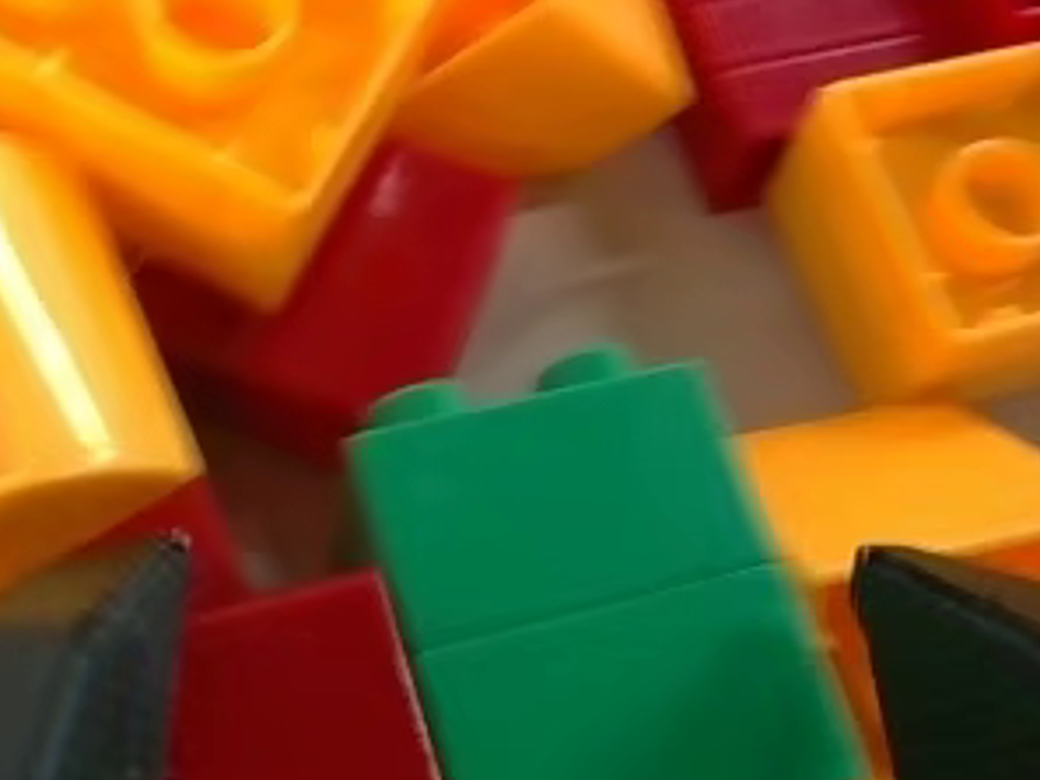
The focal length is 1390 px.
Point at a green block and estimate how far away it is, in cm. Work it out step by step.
Pixel: (660, 722)
Opposite edges: (445, 779), (833, 671)
Size in pixels = √((833 - 445)² + (779 - 671)²) = 403 px
True size ≈ 3.1 cm
Depth = focal length × true size / size in pixels = 1390 × 3.1 / 403 = 10.7 cm
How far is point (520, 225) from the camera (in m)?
0.14
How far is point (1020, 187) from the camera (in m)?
0.13
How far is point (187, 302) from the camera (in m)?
0.12
